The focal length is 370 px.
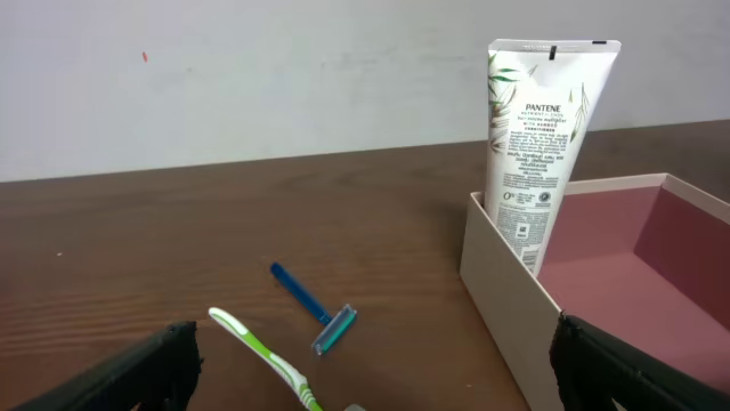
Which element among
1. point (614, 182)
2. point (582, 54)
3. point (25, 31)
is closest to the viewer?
point (582, 54)

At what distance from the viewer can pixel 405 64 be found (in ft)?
1.835

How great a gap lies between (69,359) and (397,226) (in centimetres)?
32.1

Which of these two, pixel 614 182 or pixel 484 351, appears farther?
pixel 614 182

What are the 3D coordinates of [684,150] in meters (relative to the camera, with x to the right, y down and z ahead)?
(0.515, -0.092, 0.598)

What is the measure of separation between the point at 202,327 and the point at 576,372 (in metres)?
0.308

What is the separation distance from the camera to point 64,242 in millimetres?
421

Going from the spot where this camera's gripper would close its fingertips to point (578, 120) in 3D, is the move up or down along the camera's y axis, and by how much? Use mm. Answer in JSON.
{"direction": "up", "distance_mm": 88}

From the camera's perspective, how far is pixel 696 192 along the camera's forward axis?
1.011 ft

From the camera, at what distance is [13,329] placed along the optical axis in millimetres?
315

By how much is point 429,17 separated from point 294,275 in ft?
1.344

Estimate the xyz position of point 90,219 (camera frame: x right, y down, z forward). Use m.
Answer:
(-0.349, 0.017, 0.459)

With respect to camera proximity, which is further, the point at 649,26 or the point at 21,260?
the point at 649,26

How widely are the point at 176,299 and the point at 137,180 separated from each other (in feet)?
0.965

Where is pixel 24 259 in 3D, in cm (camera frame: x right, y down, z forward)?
(-37.2, 5.8, 39.6)

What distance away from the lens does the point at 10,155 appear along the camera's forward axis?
0.537 m

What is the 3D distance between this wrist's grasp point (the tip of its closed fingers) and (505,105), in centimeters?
20.3

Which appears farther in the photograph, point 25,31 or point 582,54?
point 25,31

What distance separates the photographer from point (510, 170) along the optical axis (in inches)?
10.35

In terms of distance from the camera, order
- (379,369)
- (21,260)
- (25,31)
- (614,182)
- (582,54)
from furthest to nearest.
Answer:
(25,31)
(21,260)
(614,182)
(379,369)
(582,54)

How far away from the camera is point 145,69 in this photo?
506mm

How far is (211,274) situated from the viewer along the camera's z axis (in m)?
0.370

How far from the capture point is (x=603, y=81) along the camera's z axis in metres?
0.221

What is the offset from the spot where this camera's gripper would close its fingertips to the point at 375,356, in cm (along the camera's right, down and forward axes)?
(0.6, 8.3, 19.1)

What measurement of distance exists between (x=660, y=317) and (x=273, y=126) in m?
0.525

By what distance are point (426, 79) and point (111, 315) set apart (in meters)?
0.501

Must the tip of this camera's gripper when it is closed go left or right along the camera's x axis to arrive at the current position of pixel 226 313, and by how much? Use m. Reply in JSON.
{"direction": "left", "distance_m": 0.119}
